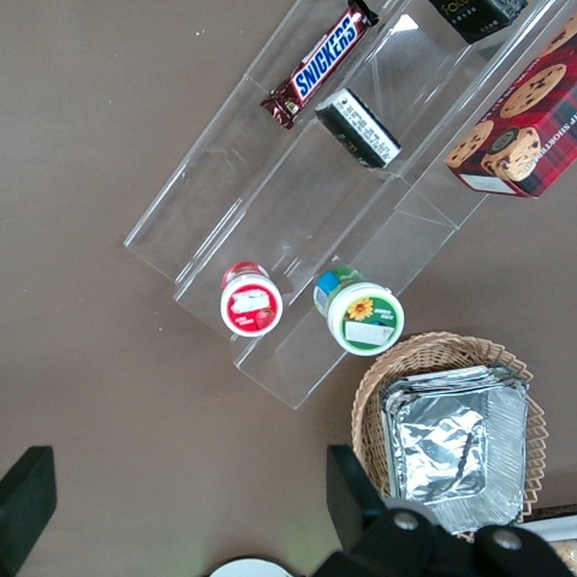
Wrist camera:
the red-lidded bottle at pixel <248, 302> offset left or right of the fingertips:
Right by 31mm
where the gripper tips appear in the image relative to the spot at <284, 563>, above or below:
Above
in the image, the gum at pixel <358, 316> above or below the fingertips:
Above
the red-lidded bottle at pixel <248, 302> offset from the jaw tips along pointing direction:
254mm
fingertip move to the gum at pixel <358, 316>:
Right by 111mm, up by 8mm and forward by 194mm
